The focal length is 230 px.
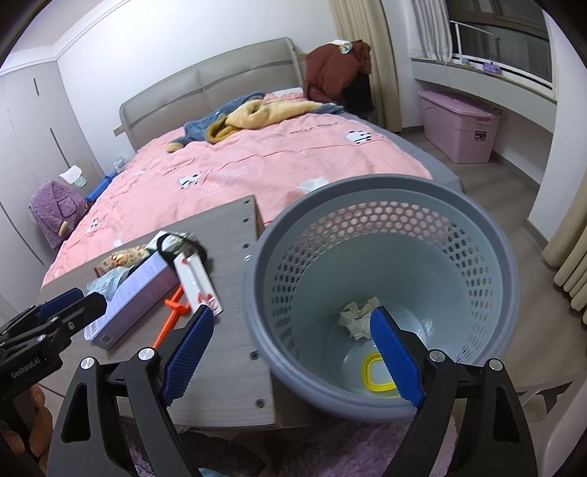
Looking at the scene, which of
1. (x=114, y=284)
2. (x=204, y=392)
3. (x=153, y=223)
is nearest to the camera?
(x=204, y=392)

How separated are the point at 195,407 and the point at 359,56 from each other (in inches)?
66.87

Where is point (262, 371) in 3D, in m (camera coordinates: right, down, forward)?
(-0.026, 0.108, 0.163)

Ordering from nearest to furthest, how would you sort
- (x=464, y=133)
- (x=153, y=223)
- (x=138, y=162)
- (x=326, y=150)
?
(x=153, y=223) < (x=326, y=150) < (x=464, y=133) < (x=138, y=162)

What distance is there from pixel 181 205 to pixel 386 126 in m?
1.957

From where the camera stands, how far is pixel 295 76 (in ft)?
6.036

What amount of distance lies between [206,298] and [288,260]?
10.7cm

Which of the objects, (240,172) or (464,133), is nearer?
(240,172)

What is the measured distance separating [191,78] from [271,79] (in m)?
0.783

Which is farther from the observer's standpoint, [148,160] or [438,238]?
[148,160]

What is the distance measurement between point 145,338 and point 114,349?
6.1cm

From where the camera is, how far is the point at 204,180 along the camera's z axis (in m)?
0.620

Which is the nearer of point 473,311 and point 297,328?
point 473,311

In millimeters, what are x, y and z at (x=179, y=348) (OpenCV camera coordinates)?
(-45, 42, 74)

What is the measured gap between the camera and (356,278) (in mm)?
370

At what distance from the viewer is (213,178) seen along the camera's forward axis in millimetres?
587

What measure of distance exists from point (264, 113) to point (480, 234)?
40.41 inches

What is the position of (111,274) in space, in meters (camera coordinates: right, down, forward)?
(-0.250, 0.047, 0.241)

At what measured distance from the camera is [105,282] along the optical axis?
8.84 inches

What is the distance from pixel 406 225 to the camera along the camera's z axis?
291 mm

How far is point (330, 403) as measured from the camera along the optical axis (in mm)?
116

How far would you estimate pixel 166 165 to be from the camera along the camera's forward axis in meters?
0.930

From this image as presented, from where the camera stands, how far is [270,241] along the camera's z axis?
242mm
